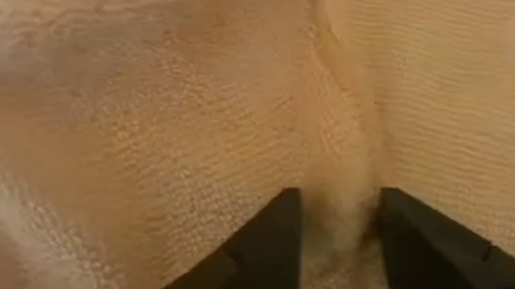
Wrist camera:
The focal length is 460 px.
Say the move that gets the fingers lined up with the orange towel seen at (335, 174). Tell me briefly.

0.2cm left and 0.7cm up to line up with the orange towel seen at (335, 174).

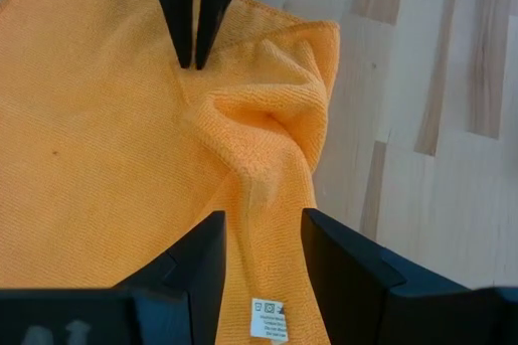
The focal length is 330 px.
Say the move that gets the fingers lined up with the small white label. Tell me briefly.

1.1cm right and 9.7cm down to line up with the small white label.

